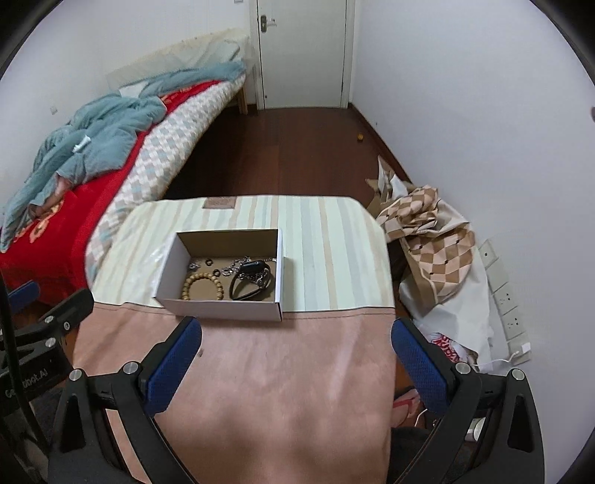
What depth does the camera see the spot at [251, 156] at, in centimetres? 142.5 cm from the camera.
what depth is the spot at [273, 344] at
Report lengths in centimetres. Approximately 31.0 cm.
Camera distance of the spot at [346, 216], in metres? Depth: 0.442 m.
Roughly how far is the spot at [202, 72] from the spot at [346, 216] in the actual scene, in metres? My estimate is 1.797 m.
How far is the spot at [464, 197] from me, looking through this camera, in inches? Estimated at 27.8 in.
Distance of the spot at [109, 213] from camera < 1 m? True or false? true
